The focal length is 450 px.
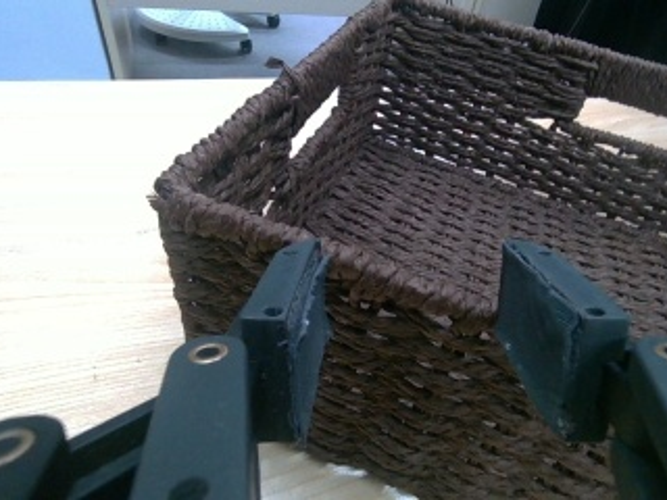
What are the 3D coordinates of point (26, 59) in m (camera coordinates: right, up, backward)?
(-0.839, 0.523, -1.293)

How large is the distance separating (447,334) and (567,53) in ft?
0.823

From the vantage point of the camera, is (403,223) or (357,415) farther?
(403,223)

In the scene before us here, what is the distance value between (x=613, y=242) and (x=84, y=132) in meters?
0.401

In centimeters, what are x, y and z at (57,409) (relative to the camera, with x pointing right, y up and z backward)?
(-12.0, -7.0, -20.5)

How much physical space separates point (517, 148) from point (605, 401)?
0.287 metres

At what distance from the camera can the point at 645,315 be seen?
26.3 cm

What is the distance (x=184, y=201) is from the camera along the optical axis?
0.137 m

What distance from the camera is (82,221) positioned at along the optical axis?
290mm

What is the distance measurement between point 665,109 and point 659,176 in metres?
0.047

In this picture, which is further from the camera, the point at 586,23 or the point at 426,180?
the point at 586,23

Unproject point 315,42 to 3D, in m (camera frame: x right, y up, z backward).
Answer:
(-0.078, 0.947, -2.071)

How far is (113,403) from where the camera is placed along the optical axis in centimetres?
20.9

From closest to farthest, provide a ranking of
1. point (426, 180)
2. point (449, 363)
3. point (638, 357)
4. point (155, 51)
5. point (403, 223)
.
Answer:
point (638, 357) → point (449, 363) → point (403, 223) → point (426, 180) → point (155, 51)

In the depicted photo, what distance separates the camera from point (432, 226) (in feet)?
0.977

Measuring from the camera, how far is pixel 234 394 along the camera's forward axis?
0.060 metres

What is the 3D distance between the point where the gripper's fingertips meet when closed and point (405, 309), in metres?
0.015

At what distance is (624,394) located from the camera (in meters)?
0.066

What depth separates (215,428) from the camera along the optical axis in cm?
5.5

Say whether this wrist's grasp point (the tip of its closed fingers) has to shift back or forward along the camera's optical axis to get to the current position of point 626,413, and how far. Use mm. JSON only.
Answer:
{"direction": "back", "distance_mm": 47}

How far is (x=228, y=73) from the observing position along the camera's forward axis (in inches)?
68.34

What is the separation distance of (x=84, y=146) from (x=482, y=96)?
11.51 inches

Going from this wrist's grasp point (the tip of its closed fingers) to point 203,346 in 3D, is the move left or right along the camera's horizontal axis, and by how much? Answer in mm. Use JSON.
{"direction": "left", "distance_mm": 38}

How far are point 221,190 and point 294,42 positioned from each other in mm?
2064

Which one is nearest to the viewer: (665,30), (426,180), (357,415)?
(357,415)

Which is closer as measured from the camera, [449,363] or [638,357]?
[638,357]

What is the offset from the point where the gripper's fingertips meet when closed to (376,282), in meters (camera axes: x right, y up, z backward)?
(-0.006, -0.001, -0.008)
